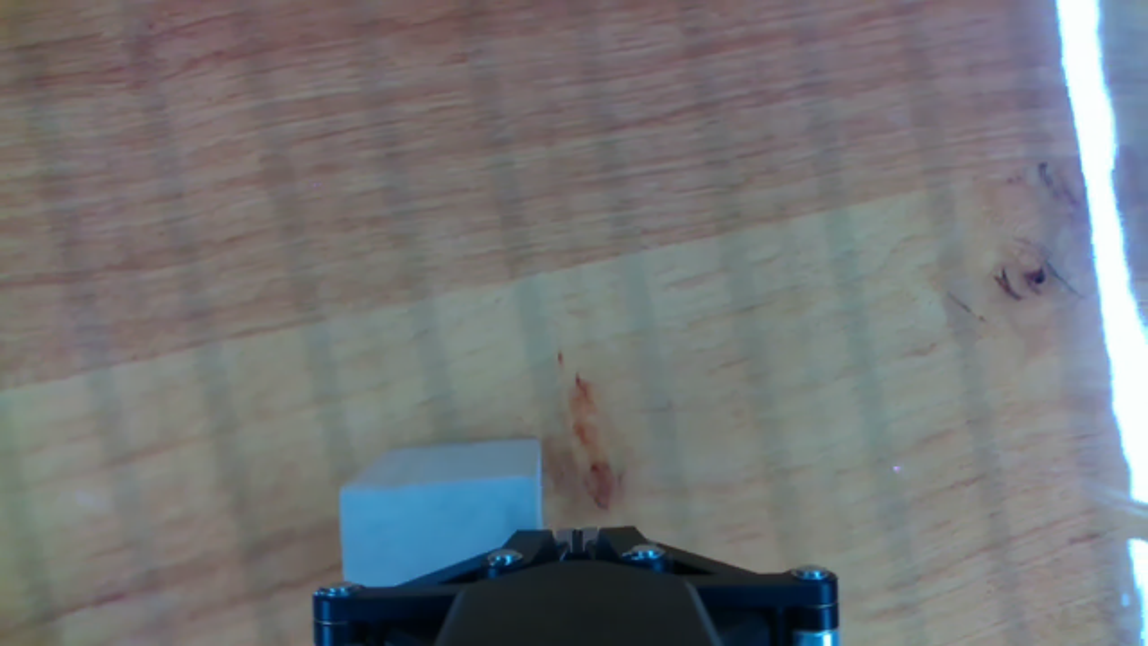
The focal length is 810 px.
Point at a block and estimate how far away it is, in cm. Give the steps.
Location: (440, 501)
Edges: (342, 522), (540, 503)
Apparent span = √((540 − 342)² + (522 − 503)²) = 199 px
Physical span ≈ 6.0 cm
Depth = focal length × physical span ÷ apparent span = 810 × 6.0 ÷ 199 = 24.4 cm
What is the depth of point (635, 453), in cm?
31.1
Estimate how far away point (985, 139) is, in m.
0.310
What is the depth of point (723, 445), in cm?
31.2
